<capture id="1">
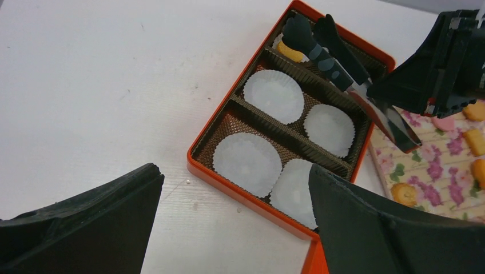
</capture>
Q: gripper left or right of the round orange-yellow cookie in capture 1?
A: left
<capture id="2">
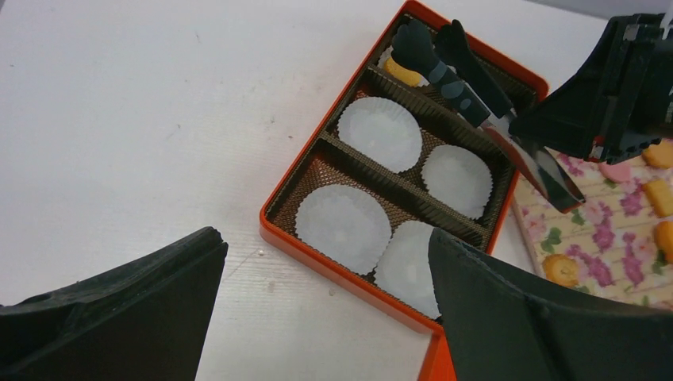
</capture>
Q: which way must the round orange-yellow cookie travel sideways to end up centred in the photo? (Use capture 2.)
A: left
